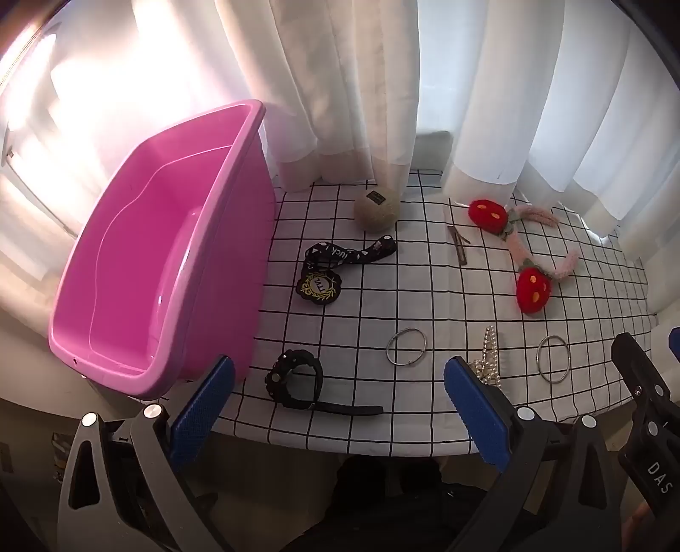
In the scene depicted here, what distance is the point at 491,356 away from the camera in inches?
11.35

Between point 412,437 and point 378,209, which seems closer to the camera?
point 412,437

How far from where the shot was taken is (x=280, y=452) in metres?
0.860

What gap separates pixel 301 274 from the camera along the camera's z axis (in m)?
0.365

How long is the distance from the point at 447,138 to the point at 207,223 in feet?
1.298

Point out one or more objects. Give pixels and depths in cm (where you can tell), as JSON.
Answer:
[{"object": "checked tablecloth", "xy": [383, 306], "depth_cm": 33.4}, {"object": "pink bin", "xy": [251, 238], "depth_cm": 30.2}, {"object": "pearl hair clip", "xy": [490, 355], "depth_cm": 29.0}, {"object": "silver ring", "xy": [406, 346]}, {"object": "black watch", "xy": [298, 380], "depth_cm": 30.4}]

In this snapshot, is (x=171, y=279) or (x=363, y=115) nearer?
(x=363, y=115)

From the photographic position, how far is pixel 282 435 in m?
0.265

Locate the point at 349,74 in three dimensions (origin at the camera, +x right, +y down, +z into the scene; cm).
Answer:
(1.2, -26.5, 25.3)

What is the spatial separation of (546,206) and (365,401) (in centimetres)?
44.8

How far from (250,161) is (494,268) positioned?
36.5cm

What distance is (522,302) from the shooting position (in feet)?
0.960

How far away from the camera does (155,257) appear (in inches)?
14.38

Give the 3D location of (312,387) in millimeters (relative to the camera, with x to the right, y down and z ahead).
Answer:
(-34, 126, 299)

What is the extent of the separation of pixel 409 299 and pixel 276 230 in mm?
230

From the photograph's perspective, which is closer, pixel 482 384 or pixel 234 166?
pixel 482 384

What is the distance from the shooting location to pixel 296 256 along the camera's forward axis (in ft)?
1.245

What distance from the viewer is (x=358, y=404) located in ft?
0.935
